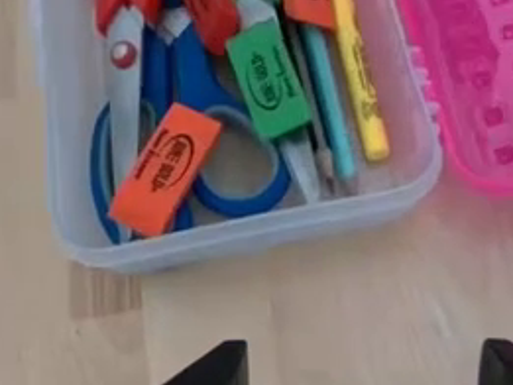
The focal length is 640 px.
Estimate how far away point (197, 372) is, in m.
0.09
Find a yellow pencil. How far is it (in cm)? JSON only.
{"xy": [370, 124], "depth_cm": 24.1}
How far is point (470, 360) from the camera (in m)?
0.22
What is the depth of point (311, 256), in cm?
23.6
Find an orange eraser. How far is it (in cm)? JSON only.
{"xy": [152, 193], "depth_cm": 22.1}
